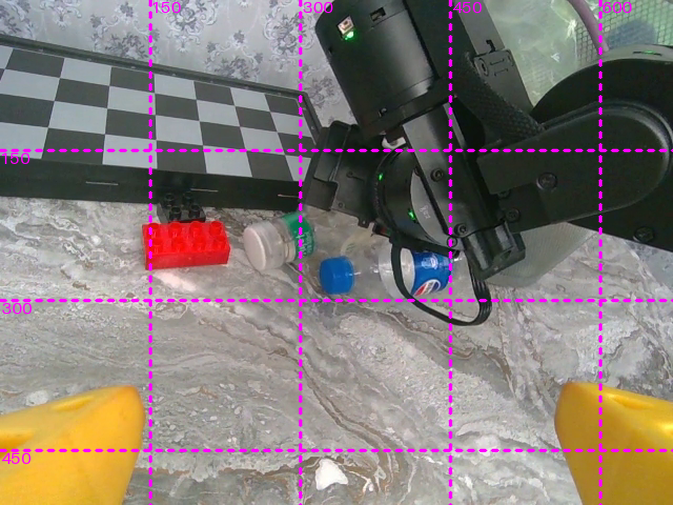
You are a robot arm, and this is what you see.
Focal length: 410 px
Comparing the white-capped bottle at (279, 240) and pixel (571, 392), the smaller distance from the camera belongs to pixel (571, 392).
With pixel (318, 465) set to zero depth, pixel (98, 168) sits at six centimetres.
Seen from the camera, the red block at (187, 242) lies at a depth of thirty-three centimetres.
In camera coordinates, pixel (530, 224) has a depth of sixteen centimetres.
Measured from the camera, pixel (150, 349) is twenty-eight centimetres away.
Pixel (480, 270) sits twenty centimetres from the camera.
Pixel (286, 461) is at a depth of twenty-six centimetres.
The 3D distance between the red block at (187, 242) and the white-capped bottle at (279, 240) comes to seven centimetres.
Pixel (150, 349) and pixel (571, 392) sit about twenty-six centimetres from each other.
